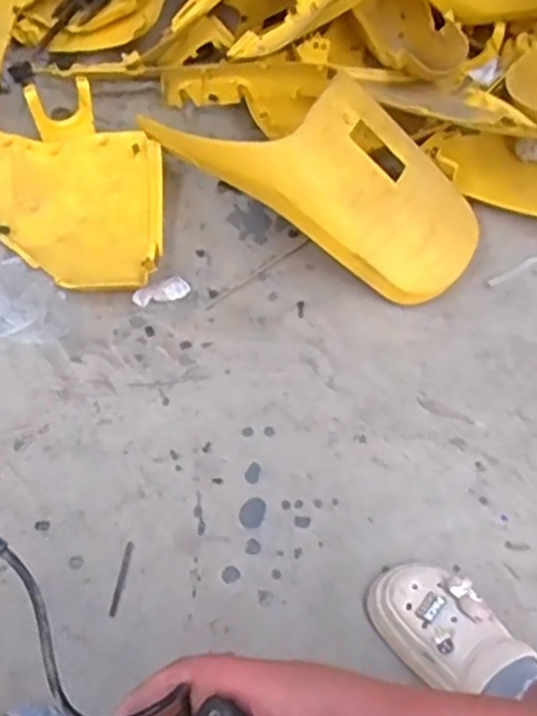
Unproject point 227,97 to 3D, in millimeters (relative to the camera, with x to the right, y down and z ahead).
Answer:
(-76, -469, 1325)

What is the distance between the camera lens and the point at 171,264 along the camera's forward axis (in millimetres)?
1166

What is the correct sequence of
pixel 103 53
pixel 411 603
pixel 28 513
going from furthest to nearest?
pixel 103 53 > pixel 28 513 > pixel 411 603

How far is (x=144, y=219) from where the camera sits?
47.40 inches

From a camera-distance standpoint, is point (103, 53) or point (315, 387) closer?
point (315, 387)

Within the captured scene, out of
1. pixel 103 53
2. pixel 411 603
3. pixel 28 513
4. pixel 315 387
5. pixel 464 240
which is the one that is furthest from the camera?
pixel 103 53

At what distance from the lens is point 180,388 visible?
1.030 m

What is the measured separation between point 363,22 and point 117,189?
60.7 centimetres

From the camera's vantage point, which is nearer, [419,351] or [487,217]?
[419,351]

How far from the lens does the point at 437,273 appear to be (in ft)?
3.671

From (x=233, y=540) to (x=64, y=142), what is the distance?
2.552 ft

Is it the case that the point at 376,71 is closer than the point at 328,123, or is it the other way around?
the point at 328,123

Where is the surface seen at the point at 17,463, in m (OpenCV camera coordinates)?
(-0.338, 0.141, 0.941)

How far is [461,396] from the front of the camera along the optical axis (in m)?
1.047

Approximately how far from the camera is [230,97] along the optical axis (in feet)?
4.336

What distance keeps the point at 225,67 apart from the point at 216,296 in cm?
43.7

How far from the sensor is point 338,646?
0.834 m

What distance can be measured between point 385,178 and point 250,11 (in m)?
0.713

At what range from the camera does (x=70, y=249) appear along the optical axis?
1.188m

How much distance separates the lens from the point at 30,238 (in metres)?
1.192

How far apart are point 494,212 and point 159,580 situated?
2.700 ft

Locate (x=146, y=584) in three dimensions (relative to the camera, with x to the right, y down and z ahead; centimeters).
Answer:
(-15.0, 28.0, 86.0)

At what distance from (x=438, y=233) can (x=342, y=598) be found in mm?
576
